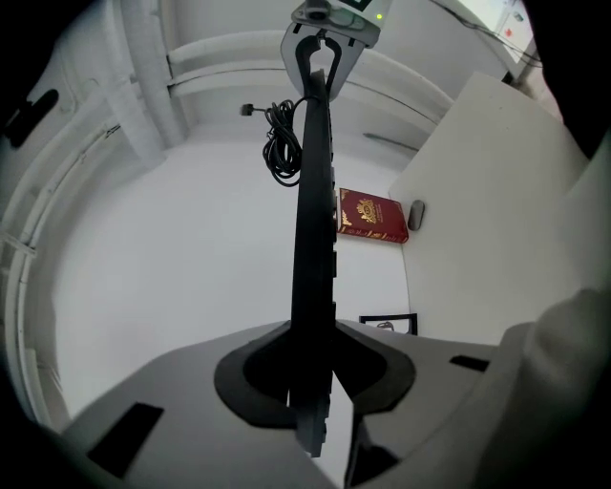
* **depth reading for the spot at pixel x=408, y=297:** 43.2 centimeters
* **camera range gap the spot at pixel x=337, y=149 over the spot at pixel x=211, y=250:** 30.7 centimeters
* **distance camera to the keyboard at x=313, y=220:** 10.3 centimeters
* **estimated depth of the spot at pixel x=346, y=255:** 46.2 centimeters
